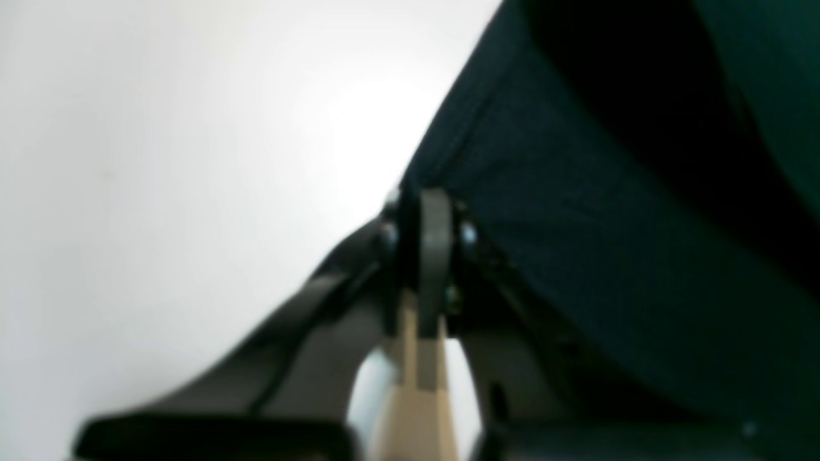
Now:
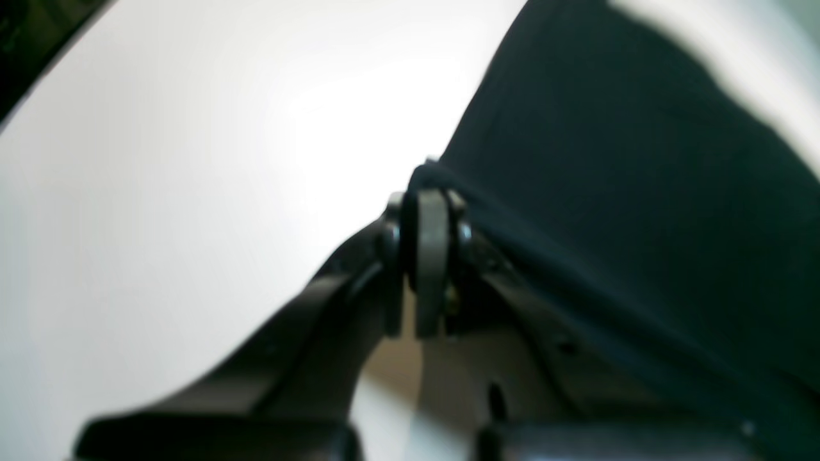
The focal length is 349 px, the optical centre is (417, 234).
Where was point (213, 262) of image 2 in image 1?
[141, 142]
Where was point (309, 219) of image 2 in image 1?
[315, 85]
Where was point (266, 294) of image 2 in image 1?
[233, 204]
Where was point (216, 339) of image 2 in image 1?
[137, 277]
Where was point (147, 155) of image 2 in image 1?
out of view
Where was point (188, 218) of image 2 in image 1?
[102, 65]
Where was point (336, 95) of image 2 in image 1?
out of view
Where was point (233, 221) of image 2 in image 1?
[181, 75]
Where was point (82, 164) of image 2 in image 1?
out of view
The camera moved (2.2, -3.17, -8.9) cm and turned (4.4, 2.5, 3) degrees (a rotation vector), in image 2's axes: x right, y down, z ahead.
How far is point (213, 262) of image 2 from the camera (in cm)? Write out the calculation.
Match in image 1: (141, 142)
Lens distortion: small
Without the rotation = (141, 142) rotated by (-4.4, -2.5, -3) degrees = (116, 182)
Shift in x = 116 - 213 = -97 px
Pixels from centre = 116 - 417 = -301 px
Depth = (focal length * move right - pixels from centre * move ahead) / shift = (349 * 2.2 - (-301) * (-8.9)) / (-97) = (767.8 - 2678.9) / (-97) = -1911.1 / (-97) = 19.7 cm
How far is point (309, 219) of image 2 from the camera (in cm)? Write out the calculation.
Match in image 1: (315, 85)
Lens distortion: small
Without the rotation = (315, 85) rotated by (-4.4, -2.5, -3) degrees = (295, 120)
Shift in y = 120 - 219 = -99 px
Pixels from centre = 120 - 234 = -114 px
Depth = (focal length * move down - pixels from centre * move ahead) / shift = (349 * (-3.17) - (-114) * (-8.9)) / (-99) = (-1106.33 - 1014.6) / (-99) = -2120.93 / (-99) = 21.4 cm
